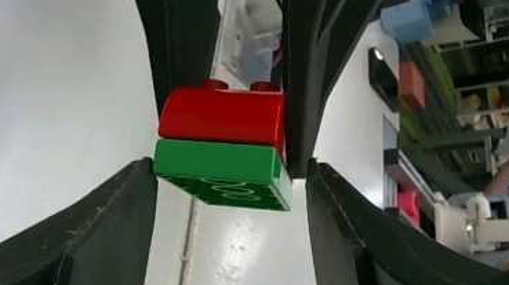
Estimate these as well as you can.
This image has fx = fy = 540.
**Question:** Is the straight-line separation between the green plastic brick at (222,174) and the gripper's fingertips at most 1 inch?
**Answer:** Yep.

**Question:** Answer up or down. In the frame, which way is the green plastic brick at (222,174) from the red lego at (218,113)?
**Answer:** down

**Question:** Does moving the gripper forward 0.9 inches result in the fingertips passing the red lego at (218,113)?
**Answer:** Yep.

